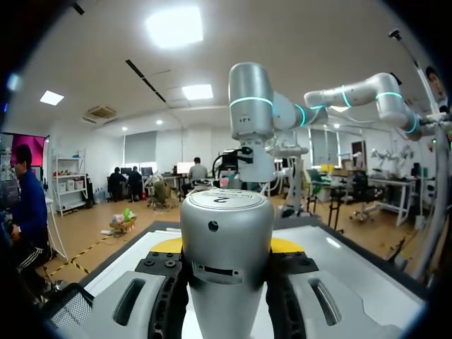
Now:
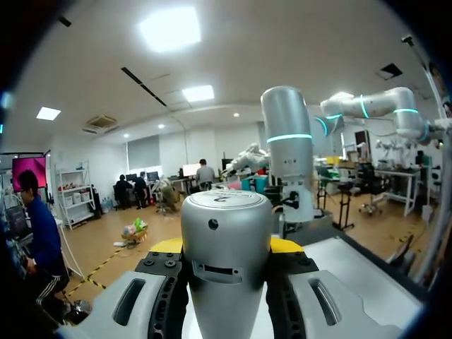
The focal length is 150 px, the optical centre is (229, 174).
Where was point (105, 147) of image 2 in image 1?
[103, 138]
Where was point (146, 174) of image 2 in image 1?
[141, 168]
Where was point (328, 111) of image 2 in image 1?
[311, 102]
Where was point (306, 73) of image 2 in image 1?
[304, 79]
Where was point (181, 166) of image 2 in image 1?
[175, 163]
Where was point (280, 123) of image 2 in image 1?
[238, 90]
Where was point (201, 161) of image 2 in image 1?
[195, 159]
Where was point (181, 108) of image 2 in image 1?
[179, 105]
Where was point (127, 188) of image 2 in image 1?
[121, 181]
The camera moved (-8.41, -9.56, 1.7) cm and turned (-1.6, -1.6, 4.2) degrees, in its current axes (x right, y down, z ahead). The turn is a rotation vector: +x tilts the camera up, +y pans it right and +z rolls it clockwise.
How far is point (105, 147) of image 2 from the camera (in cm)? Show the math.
Same point in image 1: (103, 138)
Lens distortion: too large to triangulate
Depth: about 374.4 cm
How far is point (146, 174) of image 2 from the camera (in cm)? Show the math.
Same point in image 1: (141, 168)
Lens distortion: too large to triangulate
Depth: about 453.6 cm
